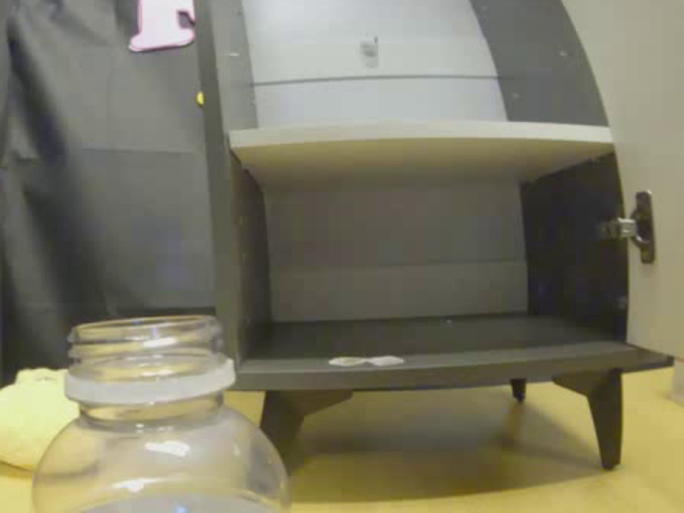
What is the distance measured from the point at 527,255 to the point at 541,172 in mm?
147

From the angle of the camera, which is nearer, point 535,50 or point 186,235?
point 535,50

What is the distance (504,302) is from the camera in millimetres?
681

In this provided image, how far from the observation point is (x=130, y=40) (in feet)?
3.515

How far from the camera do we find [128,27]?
1082mm

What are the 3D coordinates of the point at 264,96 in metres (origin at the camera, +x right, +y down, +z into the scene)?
(-0.095, -0.257, 0.666)

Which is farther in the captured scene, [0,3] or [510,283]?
[0,3]

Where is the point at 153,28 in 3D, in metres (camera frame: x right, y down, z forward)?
(-0.427, -0.681, 1.090)

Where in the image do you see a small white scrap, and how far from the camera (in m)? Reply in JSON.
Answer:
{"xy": [362, 360], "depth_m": 0.421}

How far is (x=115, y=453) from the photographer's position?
0.088m

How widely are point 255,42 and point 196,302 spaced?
564 millimetres

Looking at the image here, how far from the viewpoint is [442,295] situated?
676mm

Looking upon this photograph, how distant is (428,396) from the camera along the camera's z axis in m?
0.742

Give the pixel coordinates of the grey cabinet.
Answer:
(403, 122)

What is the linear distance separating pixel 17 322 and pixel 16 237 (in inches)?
8.65

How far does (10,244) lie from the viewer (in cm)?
90.1

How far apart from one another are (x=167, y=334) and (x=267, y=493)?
0.162 feet

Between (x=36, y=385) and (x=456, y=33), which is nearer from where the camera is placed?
(x=36, y=385)

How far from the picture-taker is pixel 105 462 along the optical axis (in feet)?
0.284
